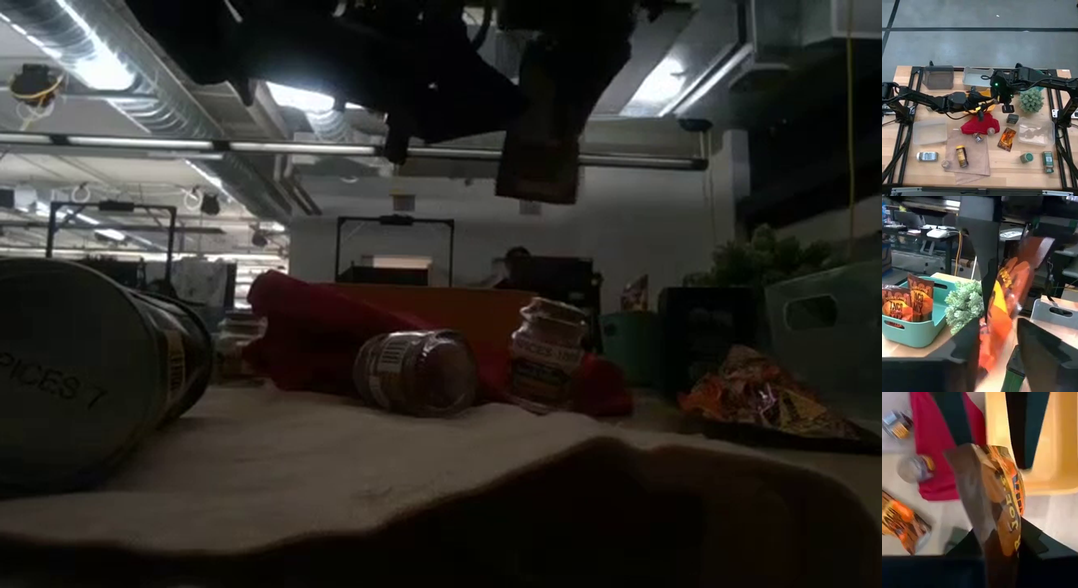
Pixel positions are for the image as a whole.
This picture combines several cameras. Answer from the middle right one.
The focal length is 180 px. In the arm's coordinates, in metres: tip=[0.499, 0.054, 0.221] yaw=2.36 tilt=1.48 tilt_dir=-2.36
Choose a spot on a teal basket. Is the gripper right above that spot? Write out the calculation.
Teal basket: pixel (908, 324)
Going straight down, the gripper lands at: (994, 326)
Gap right in the image: about -0.127 m
Gap up in the image: about 0.186 m
Image right, in the arm's axes = (cos(yaw), sin(yaw)) = (cos(2.36), sin(2.36)) = (-0.710, 0.704)
Image up, in the arm's axes = (-sin(yaw), cos(yaw)) = (-0.704, -0.710)
Move = gap right * image right + gap up * image up = -0.127 * (-0.710, 0.704) + 0.186 * (-0.704, -0.710) = (-0.041, -0.221) m
New position = tip + move = (0.499, 0.054) + (-0.041, -0.221) = (0.458, -0.167) m
Distance to move = sqrt((-0.041)^2 + (-0.221)^2) = 0.225 m
Lined up (within 0.02 m)? 0.225 >= 0.02, so no
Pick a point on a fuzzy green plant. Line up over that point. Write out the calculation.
Fuzzy green plant: pixel (966, 305)
Going straight down, the gripper lands at: (994, 326)
Gap right in the image: about -0.023 m
Gap up in the image: about 0.221 m
Image right, in the arm's axes = (cos(yaw), sin(yaw)) = (cos(2.36), sin(2.36)) = (-0.710, 0.704)
Image up, in the arm's axes = (-sin(yaw), cos(yaw)) = (-0.704, -0.710)
Move = gap right * image right + gap up * image up = -0.023 * (-0.710, 0.704) + 0.221 * (-0.704, -0.710) = (-0.139, -0.173) m
New position = tip + move = (0.499, 0.054) + (-0.139, -0.173) = (0.360, -0.119) m
Distance to move = sqrt((-0.139)^2 + (-0.173)^2) = 0.222 m
Lined up already (within 0.02 m)? 0.222 >= 0.02, so no
